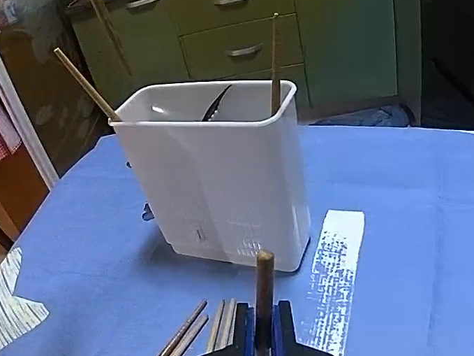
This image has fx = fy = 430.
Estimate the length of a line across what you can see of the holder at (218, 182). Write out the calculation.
Real span ≈ 16.0 cm
Edge pixels: (201, 82), (219, 259)
Span in the image = √((219 - 201)² + (259 - 82)²) = 178 px
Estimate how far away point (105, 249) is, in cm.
45.6
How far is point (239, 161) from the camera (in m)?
0.30
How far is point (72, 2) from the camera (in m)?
1.48
